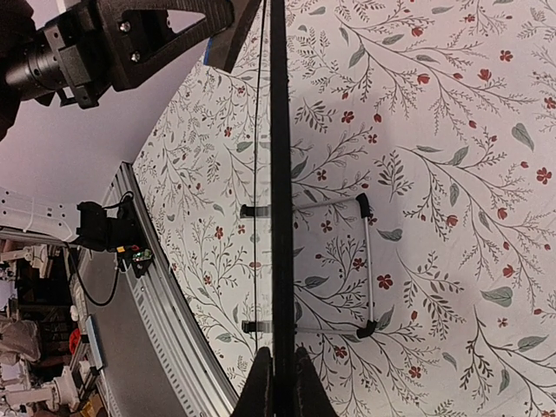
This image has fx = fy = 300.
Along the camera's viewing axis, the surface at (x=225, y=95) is 49 cm out.
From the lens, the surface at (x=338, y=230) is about 33 cm away.
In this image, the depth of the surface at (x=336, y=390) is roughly 30 cm.
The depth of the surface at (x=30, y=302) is 262 cm.
